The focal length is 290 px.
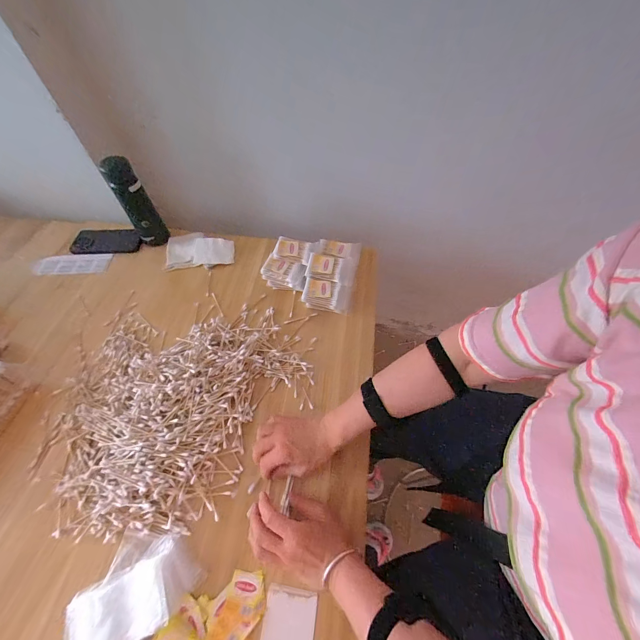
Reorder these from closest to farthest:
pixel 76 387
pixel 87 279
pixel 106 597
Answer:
pixel 106 597 < pixel 76 387 < pixel 87 279

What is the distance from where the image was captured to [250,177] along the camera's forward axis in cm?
66.9

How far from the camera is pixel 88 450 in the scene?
1.442 ft

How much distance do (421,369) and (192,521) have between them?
36.6 cm

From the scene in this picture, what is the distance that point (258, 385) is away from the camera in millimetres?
500

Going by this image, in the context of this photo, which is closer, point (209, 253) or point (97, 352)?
point (97, 352)

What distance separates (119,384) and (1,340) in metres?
0.266

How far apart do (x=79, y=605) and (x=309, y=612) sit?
0.883ft

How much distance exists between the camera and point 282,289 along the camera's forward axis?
0.600m

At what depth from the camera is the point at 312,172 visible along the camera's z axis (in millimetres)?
592

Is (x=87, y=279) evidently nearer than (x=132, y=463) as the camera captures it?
No

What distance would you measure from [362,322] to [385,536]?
0.541 m

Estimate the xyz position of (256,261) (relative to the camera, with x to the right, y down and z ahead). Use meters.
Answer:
(-0.139, -0.128, 0.638)

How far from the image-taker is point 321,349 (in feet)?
1.775

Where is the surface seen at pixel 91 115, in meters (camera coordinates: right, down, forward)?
(-0.450, -0.403, 0.578)

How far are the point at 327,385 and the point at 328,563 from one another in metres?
0.236

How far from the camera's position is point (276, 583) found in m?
0.369

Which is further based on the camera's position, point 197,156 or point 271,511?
point 197,156

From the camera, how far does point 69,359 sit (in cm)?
52.4

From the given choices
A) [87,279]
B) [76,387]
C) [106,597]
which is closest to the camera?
[106,597]

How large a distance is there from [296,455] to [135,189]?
576 mm

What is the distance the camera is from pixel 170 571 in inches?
14.38

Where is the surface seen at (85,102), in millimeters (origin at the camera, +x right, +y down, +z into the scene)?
(-445, -412, 557)
